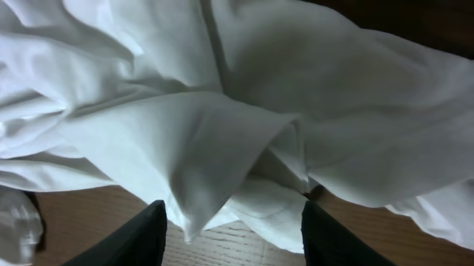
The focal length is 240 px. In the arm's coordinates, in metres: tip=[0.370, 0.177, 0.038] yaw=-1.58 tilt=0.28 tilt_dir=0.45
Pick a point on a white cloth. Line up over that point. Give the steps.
White cloth: pixel (172, 95)
Where the gripper would land: (239, 201)
Offset right in the picture ≈ -0.027 m
Offset up in the picture ≈ 0.049 m
Picture right, in the arm's axes = (cos(yaw), sin(yaw)) = (cos(-1.58), sin(-1.58)) = (-0.009, -1.000)
Picture up, in the arm's axes = (-sin(yaw), cos(yaw)) = (1.000, -0.009)
Move = offset right · picture right + offset up · picture up = -0.027 · (-0.009, -1.000) + 0.049 · (1.000, -0.009) = (0.049, 0.027) m
New position = tip + move = (0.370, 0.177) + (0.049, 0.027) = (0.419, 0.204) m
Distance to move = √(0.049² + 0.027²) = 0.056 m
Lined up already (within 0.02 m)? 0.056 ≥ 0.02, so no
